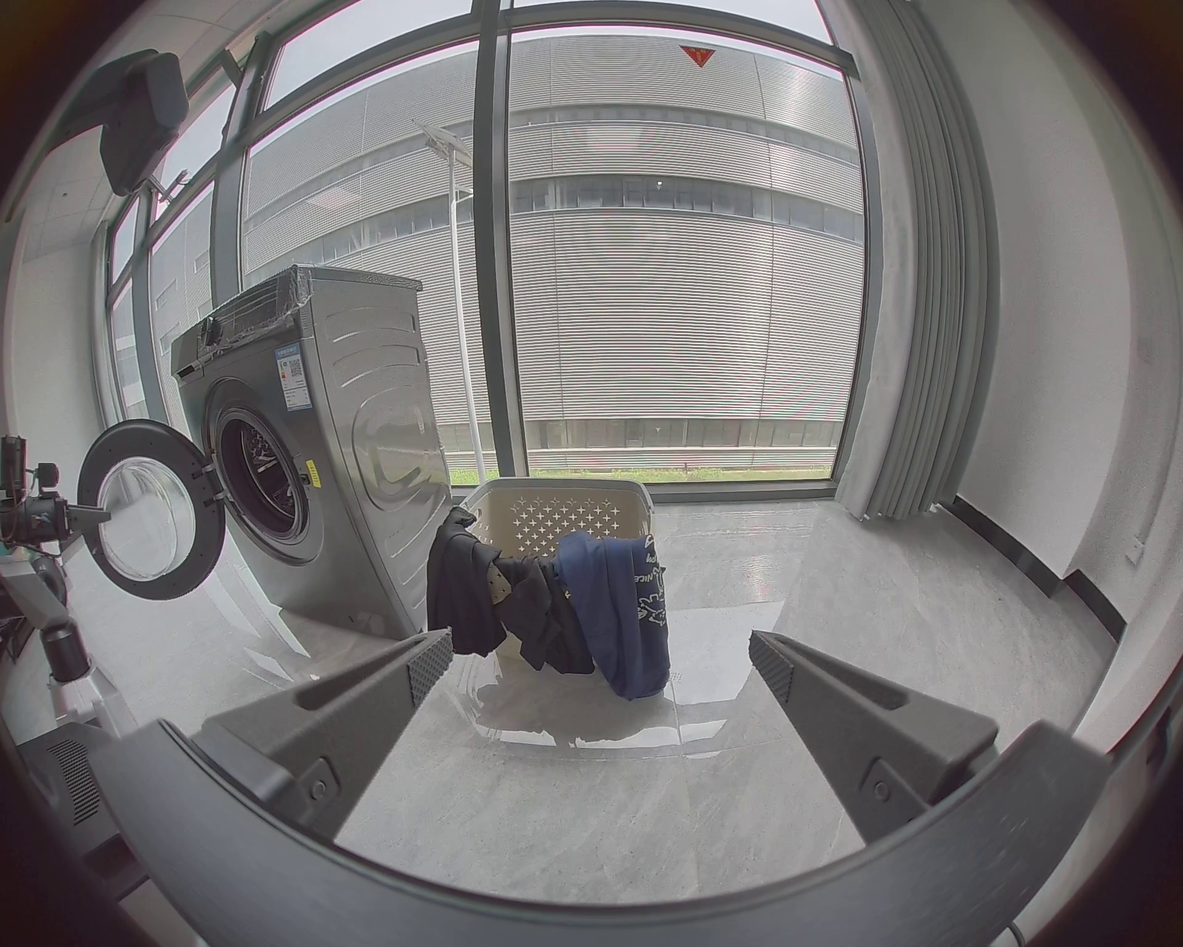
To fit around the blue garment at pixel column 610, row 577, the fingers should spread 0.142 m.
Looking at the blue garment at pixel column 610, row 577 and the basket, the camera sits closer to the blue garment.
